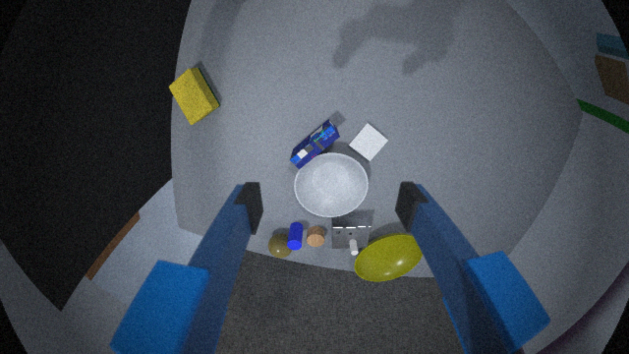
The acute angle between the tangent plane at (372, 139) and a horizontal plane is 0 degrees.
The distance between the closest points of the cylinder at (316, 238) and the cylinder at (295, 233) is 1.1 centimetres.
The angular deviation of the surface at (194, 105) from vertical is 90 degrees.
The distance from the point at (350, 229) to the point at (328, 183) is 10.1 centimetres.
